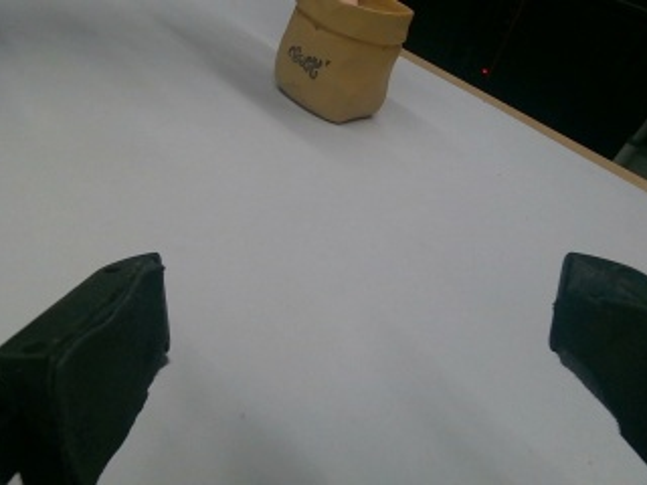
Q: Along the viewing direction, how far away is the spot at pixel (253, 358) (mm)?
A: 153 mm.
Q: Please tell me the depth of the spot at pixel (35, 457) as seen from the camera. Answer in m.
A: 0.059 m.
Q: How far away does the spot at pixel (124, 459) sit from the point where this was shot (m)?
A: 0.119 m.
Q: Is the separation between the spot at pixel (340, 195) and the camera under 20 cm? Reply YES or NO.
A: NO.
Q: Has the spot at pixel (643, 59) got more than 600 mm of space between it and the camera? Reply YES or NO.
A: YES.
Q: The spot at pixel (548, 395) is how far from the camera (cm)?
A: 17.2 cm.
